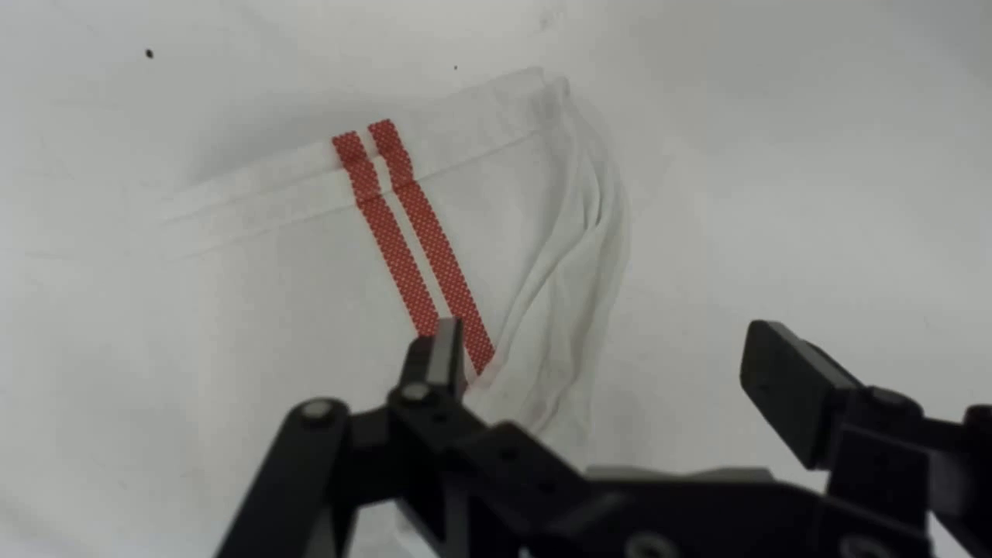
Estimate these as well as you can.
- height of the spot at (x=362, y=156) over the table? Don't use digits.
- zero millimetres
